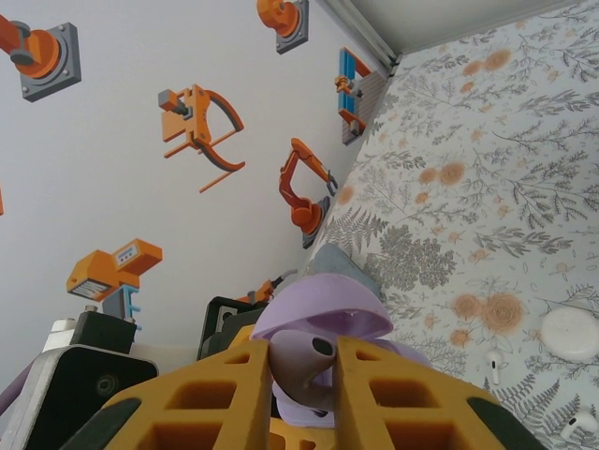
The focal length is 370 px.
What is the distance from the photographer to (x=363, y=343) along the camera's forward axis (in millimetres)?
87

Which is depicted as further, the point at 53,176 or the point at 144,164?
the point at 144,164

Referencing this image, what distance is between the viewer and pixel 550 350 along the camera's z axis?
363mm

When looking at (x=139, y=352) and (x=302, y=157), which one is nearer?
(x=139, y=352)

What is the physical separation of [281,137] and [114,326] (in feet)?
2.022

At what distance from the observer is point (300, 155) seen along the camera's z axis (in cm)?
76.8

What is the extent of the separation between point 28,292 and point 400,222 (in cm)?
57.1

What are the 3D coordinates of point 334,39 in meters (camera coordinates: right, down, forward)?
(0.072, -0.388, 0.773)

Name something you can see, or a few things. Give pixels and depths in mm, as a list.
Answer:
- white case (569,330): 348 mm

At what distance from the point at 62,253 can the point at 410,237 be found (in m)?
0.530

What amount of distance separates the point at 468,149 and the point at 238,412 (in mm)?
570

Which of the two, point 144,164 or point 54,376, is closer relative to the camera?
point 54,376

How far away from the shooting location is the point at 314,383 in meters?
0.093

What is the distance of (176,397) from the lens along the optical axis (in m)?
0.068

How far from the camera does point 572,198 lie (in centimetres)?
41.0

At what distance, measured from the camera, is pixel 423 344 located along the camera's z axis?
46.6 centimetres

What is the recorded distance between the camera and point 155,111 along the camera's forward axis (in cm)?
60.2

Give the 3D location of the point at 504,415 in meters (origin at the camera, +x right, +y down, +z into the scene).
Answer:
(0.033, 0.031, 0.059)
